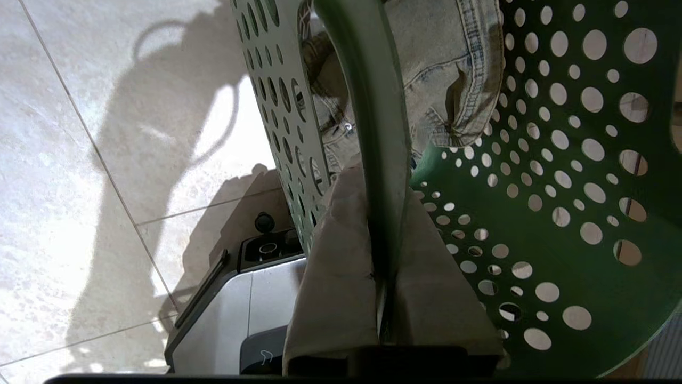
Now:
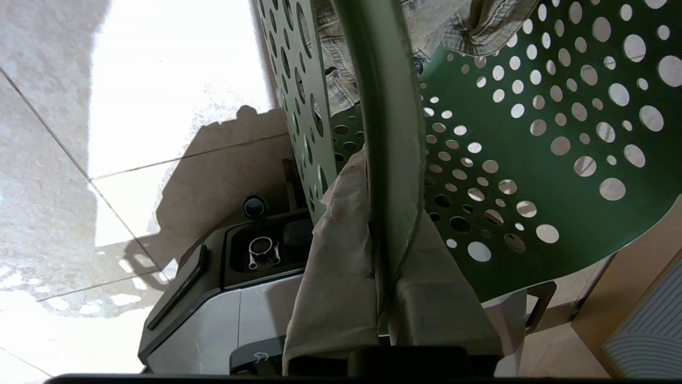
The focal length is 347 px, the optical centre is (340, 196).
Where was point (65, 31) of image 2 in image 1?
[139, 113]
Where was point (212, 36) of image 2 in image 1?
[237, 113]
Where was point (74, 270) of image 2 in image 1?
[106, 312]
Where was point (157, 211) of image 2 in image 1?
[183, 254]
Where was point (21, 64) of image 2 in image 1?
[106, 136]
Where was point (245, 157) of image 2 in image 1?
[258, 205]
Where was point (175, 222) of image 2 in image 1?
[196, 265]
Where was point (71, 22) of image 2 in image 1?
[144, 107]
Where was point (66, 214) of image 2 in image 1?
[111, 257]
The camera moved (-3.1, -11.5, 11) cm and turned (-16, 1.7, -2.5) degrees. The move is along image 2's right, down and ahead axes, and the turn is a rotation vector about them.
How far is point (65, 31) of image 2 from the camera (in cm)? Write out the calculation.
In image 1: (139, 113)
Lens distortion: small
Without the rotation = (139, 113) rotated by (16, -1.7, 2.5) degrees = (106, -14)
Disparity in y = -14 - 31 = -45 px
Pixels from centre = -14 - 196 = -210 px
Depth = (focal length * move down - pixels from centre * move ahead) / disparity = (347 * (-11.5) - (-210) * 11) / (-45) = (-3990.5 - (-2310)) / (-45) = -1680.5 / (-45) = 37.3 cm
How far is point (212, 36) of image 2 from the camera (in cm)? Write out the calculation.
In image 1: (237, 113)
Lens distortion: small
Without the rotation = (237, 113) rotated by (16, -1.7, 2.5) degrees = (219, -7)
Disparity in y = -7 - 36 = -43 px
Pixels from centre = -7 - 196 = -203 px
Depth = (focal length * move down - pixels from centre * move ahead) / disparity = (347 * (-11.5) - (-203) * 11) / (-43) = (-3990.5 - (-2233)) / (-43) = -1757.5 / (-43) = 40.9 cm
